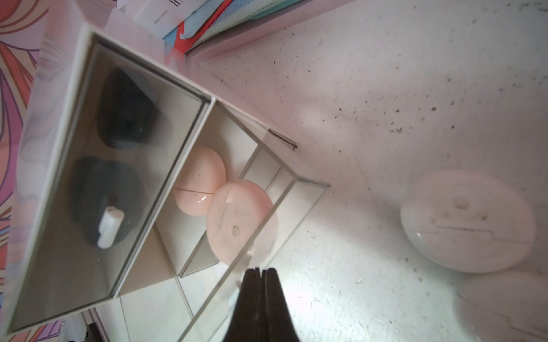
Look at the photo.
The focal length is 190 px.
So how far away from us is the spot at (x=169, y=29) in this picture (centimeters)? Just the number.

27.9

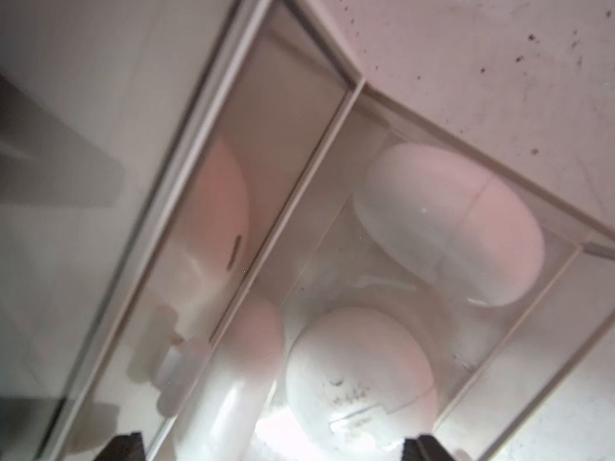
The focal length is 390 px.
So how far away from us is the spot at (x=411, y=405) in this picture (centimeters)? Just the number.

12.5

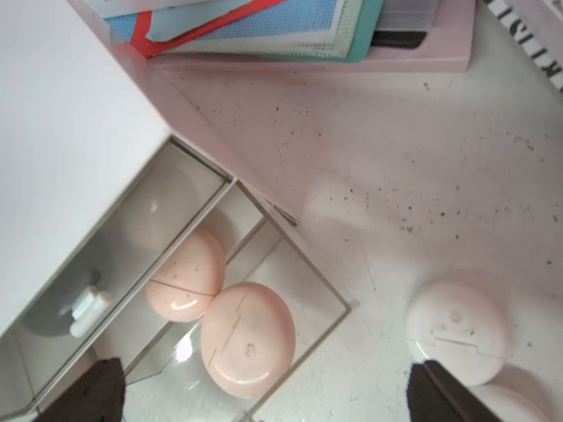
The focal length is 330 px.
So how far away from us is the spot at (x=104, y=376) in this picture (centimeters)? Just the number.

8.6

